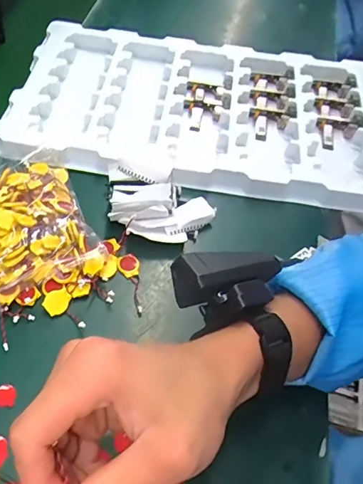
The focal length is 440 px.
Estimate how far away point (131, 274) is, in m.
0.395
